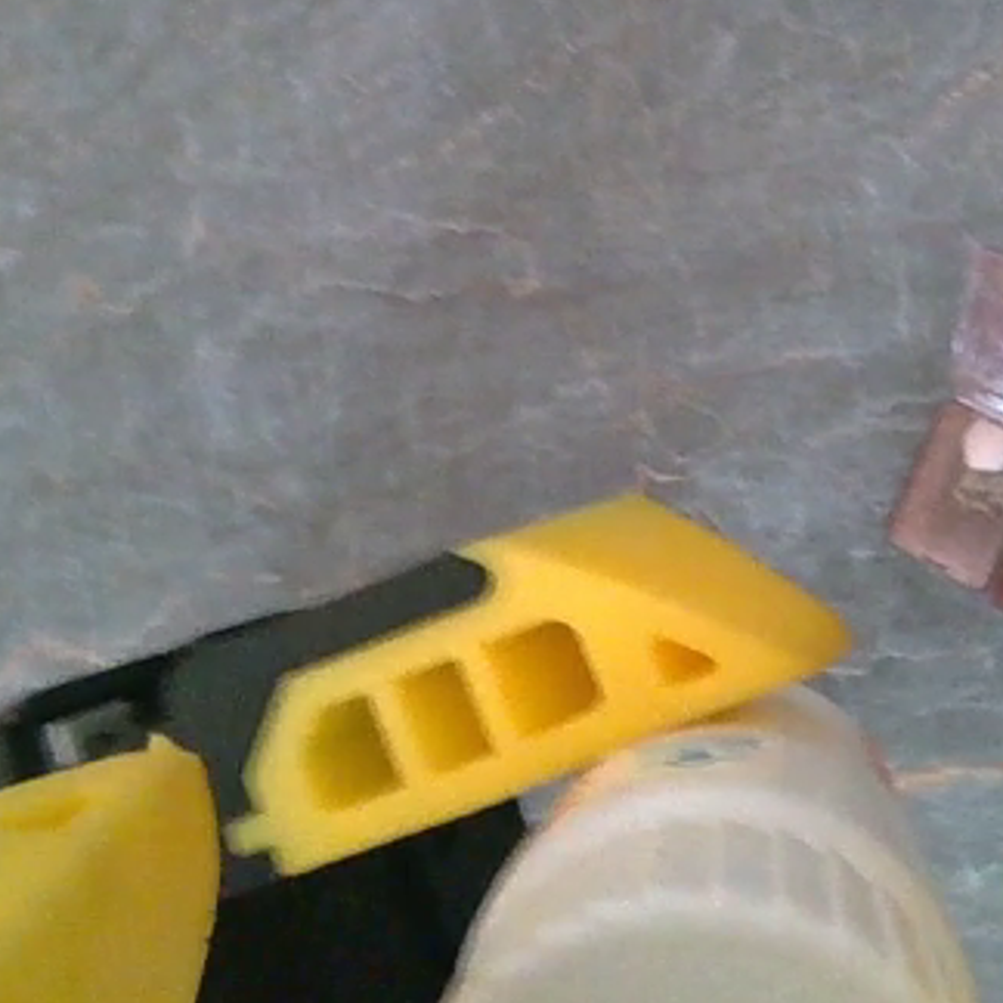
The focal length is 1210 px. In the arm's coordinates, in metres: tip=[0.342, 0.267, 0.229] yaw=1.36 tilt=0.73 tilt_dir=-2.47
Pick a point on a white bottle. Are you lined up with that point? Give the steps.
White bottle: pixel (722, 936)
Going straight down, the gripper lands at: (633, 810)
Gap right in the picture ≈ 0.015 m
Gap up in the picture ≈ -0.002 m
Picture right, in the arm's axes = (cos(yaw), sin(yaw)) = (cos(1.36), sin(1.36)) = (0.209, 0.978)
Picture up, in the arm's axes = (-sin(yaw), cos(yaw)) = (-0.978, 0.209)
Move = gap right × picture right + gap up × picture up = 0.015 × (0.209, 0.978) + (-0.002) × (-0.978, 0.209) = (0.005, 0.014) m
Goal = tip + move = (0.342, 0.267) + (0.005, 0.014) = (0.347, 0.281) m
Distance to move = √(0.005² + 0.014²) = 0.015 m
Lined up (within 0.02 m)? 0.015 < 0.02, so yes
